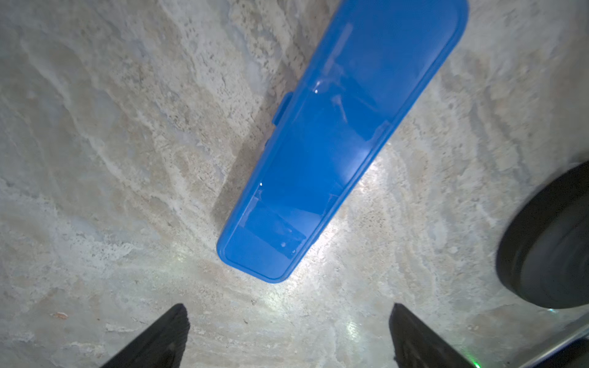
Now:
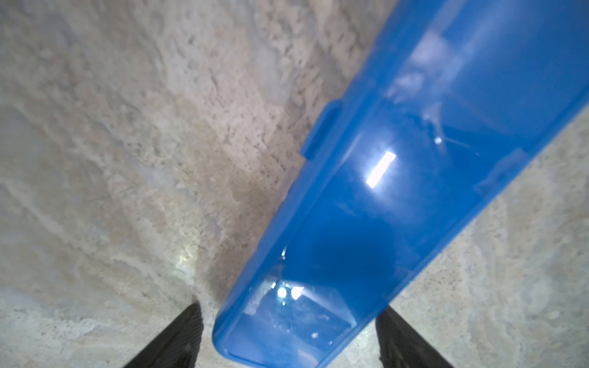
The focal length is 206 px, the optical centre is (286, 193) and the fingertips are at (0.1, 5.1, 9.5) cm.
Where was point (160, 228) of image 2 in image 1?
[184, 173]
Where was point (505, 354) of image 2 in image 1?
[426, 283]
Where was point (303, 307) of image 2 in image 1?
[275, 223]
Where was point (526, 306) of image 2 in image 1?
[433, 242]
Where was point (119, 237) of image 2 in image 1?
[156, 179]
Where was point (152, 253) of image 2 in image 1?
[177, 191]
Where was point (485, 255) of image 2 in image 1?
[398, 200]
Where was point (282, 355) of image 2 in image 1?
[262, 260]
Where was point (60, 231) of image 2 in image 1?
[118, 174]
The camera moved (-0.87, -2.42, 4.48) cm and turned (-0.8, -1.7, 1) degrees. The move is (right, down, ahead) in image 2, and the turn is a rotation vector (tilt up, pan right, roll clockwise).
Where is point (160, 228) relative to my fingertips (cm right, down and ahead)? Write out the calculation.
Same point in image 1: (184, 173)
Lens distortion: small, but non-square pixels can throw off triangulation
Estimated depth ≈ 7.9 cm
Right of the camera = (x − centre x) × depth ÷ focal length = (160 − 286) × 7.9 ÷ 206 = -4.8 cm
Down from the camera = (y − centre y) × depth ÷ focal length = (228 − 193) × 7.9 ÷ 206 = 1.3 cm
From the fingertips = (right, down, depth) − fingertips = (-4.8, 1.3, 7.9) − (0.1, 5.1, 9.5) = (-4.9, -3.8, -1.6) cm
Would the fingertips close on that exact spot? no
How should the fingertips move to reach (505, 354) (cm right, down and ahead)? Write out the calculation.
Same point in image 1: (426, 283)
Lens distortion: small
With the camera's turn undone = (426, 283) rotated by (0.8, 1.7, -1) degrees = (436, 279)
Shift in y = 279 − 354 = -75 px
Pixels from centre = 279 − 193 = 86 px
Depth = (focal length × move down − pixels from centre × move ahead) ÷ shift = (206 × (-2.42) − 86 × 4.48) ÷ (-75) = (-498.52 − 385.28) ÷ (-75) = -883.8 ÷ (-75) = 11.8 cm
Right of the camera ≈ 12.6 cm
Down from the camera ≈ 8.6 cm
From the fingertips = (right, down, depth) − fingertips = (12.6, 8.6, 11.8) − (0.1, 5.1, 9.5) = (12.5, 3.5, 2.3) cm
Would the fingertips close on that exact spot? no
